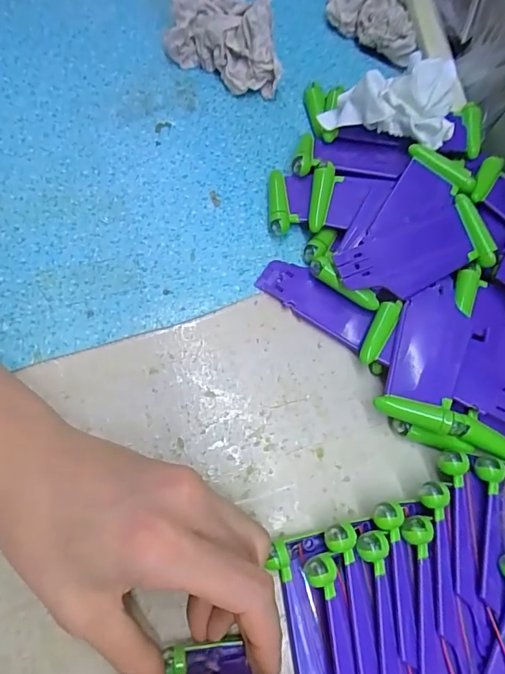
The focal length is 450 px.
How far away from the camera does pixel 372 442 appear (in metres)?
0.246

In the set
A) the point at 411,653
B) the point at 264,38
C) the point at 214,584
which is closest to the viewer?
the point at 214,584

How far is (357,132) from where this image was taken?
0.284 meters

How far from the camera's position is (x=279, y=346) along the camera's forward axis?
0.854 feet

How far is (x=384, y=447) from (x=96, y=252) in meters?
0.199

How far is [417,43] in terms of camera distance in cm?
31.5

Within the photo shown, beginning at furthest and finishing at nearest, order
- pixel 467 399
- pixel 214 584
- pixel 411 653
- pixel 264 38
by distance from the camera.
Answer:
pixel 264 38, pixel 467 399, pixel 411 653, pixel 214 584

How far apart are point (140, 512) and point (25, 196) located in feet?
0.679

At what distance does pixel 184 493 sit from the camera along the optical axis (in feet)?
0.592

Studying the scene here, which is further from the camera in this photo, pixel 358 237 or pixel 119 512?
pixel 358 237

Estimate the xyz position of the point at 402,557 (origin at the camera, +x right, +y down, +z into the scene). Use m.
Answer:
(0.070, 0.103, 0.211)

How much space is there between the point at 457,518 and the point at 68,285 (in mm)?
240

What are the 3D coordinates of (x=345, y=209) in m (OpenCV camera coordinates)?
(0.055, -0.075, 0.265)

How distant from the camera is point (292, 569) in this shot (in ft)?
0.717

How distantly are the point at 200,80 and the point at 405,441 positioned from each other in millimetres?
272

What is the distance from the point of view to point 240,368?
0.254 metres

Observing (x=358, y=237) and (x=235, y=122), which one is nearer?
(x=358, y=237)

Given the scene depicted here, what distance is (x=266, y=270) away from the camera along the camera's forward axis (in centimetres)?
27.0

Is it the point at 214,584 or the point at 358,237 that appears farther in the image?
the point at 358,237

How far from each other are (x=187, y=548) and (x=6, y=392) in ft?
0.356

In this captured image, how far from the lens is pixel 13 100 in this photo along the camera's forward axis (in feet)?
0.974

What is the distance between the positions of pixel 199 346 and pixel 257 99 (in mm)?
180

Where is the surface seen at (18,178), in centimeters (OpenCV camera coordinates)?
(-14.4, -9.8, 27.9)
